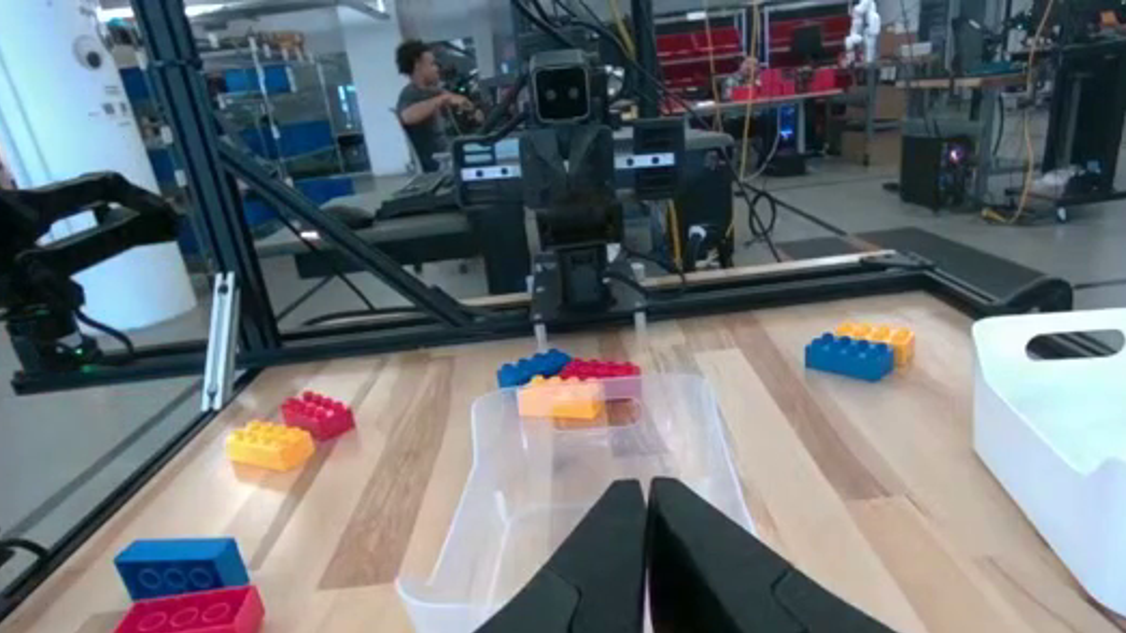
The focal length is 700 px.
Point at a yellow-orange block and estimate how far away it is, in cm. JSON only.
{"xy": [265, 444], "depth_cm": 53.3}
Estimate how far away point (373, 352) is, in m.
0.761
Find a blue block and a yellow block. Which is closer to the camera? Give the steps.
Blue block: pixel (166, 567), depth ≈ 38.1 cm
Yellow block: pixel (888, 334), depth ≈ 59.2 cm
Compare the depths: 38.1 < 59.2
Answer: blue block
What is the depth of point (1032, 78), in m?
4.536
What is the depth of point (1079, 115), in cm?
457.0
